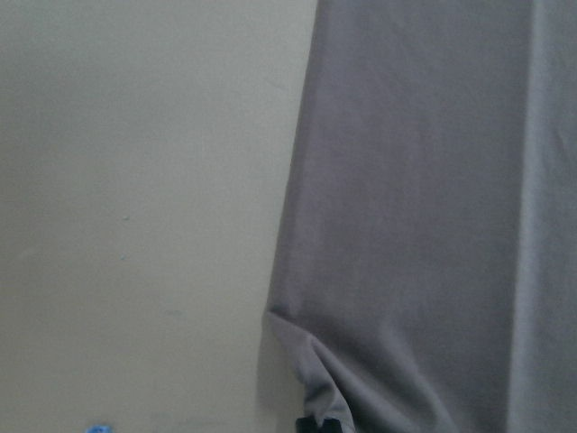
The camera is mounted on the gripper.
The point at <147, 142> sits 18 centimetres from the camera.
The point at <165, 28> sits 19 centimetres from the camera.
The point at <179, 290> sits 17 centimetres from the camera.
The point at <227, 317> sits 17 centimetres from the camera.
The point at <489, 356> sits 18 centimetres from the camera.
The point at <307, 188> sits 18 centimetres from the camera.
